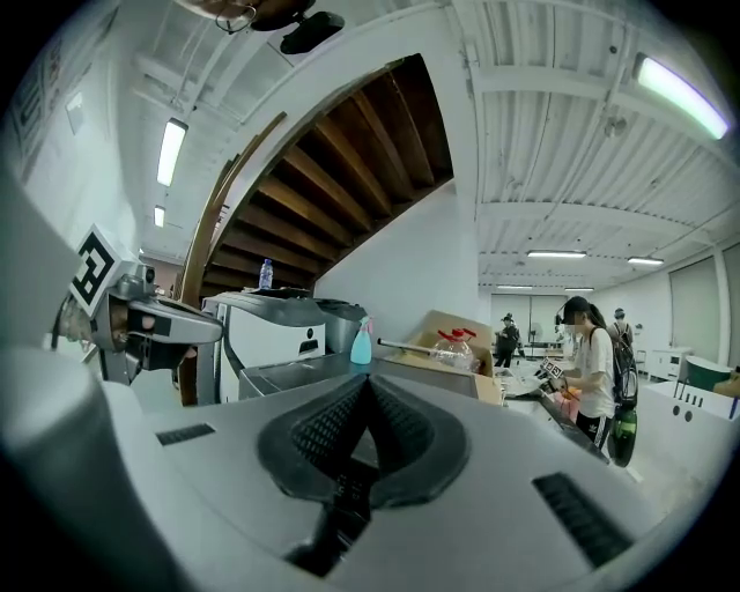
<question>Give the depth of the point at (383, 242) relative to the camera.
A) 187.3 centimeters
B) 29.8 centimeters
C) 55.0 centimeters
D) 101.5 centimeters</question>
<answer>A</answer>
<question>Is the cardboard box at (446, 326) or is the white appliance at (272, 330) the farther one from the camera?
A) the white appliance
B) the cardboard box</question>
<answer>B</answer>
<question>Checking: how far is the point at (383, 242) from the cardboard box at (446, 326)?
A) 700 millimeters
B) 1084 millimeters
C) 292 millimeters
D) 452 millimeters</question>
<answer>B</answer>
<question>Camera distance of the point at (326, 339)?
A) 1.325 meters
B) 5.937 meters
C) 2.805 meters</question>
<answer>A</answer>
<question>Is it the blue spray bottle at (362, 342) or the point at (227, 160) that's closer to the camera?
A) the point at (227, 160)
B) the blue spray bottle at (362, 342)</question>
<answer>B</answer>
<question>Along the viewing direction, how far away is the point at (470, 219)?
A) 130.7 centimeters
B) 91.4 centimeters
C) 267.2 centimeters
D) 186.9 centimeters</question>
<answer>D</answer>
